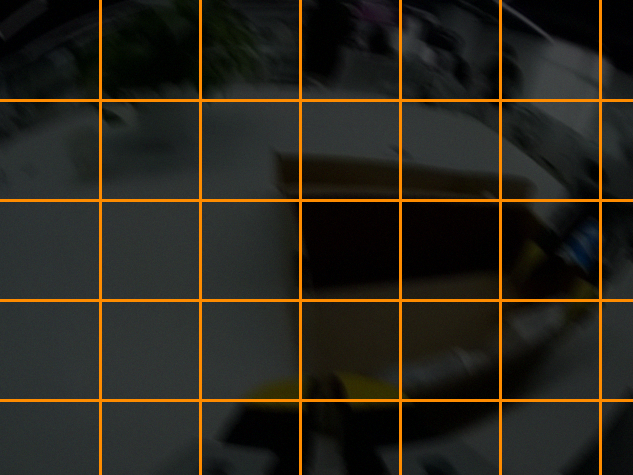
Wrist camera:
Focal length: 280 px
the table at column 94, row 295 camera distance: 217 millimetres.
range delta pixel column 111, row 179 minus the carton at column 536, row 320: 208 millimetres.
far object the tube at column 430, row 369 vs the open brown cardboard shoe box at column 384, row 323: The open brown cardboard shoe box.
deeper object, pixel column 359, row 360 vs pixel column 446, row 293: Pixel column 446, row 293.
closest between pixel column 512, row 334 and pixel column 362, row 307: Pixel column 512, row 334.
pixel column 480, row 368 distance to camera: 136 millimetres.
